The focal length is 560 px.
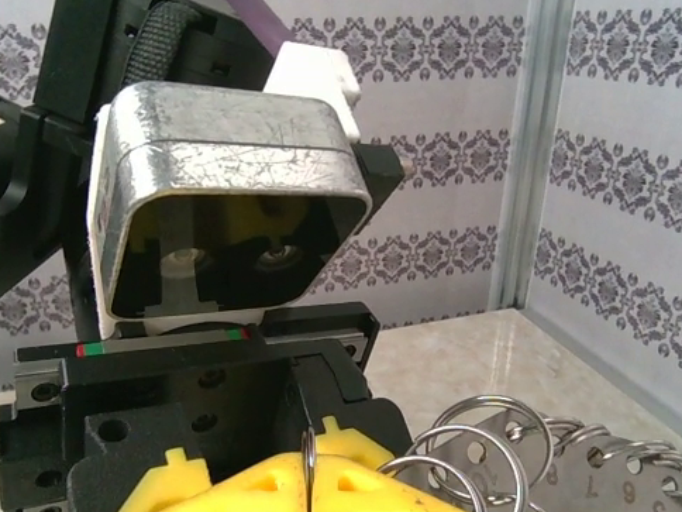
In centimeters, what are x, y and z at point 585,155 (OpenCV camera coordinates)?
(29.3, -12.0, 68.6)

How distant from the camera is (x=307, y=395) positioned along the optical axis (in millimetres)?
131

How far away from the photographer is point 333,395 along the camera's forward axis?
133 millimetres

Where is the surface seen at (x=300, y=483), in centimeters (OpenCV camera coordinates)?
(-0.6, 3.3, 7.8)

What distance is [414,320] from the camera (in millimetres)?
817

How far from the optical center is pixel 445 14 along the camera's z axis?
662 millimetres

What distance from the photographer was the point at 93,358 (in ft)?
0.39

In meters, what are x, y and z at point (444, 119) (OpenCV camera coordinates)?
(0.129, -0.171, 0.711)

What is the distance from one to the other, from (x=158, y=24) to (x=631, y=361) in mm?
650

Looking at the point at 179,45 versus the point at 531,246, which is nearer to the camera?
the point at 179,45

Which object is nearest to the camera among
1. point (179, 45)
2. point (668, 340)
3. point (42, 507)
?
point (42, 507)

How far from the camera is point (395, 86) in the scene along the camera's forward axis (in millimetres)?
674

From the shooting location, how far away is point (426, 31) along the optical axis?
0.66 m

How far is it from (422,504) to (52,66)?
0.17 m

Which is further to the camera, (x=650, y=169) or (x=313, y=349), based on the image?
(x=650, y=169)

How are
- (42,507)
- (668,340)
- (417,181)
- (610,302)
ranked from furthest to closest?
(417,181) > (610,302) > (668,340) > (42,507)

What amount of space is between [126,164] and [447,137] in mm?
677

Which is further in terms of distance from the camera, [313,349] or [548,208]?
[548,208]

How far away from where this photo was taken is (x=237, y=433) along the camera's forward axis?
14.3 centimetres

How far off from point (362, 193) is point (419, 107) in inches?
24.69

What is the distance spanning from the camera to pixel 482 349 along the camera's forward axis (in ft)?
2.24

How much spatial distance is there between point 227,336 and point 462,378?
0.53 metres
